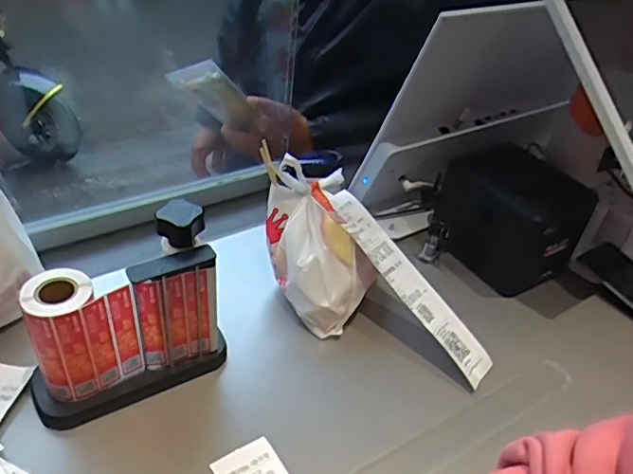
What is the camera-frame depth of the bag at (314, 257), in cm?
62.4
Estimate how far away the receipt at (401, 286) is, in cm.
61.7
